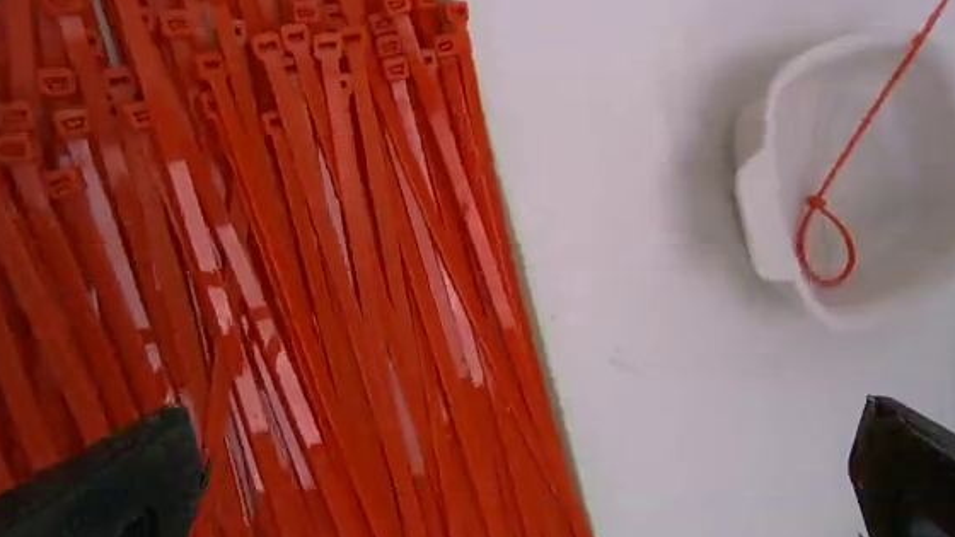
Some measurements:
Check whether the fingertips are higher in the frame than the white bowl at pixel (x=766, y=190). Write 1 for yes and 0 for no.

0

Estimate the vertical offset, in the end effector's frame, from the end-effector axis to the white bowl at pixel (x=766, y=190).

down by 58 mm

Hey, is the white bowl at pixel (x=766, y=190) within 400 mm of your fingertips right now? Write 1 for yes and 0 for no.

1

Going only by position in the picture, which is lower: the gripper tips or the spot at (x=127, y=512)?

the spot at (x=127, y=512)

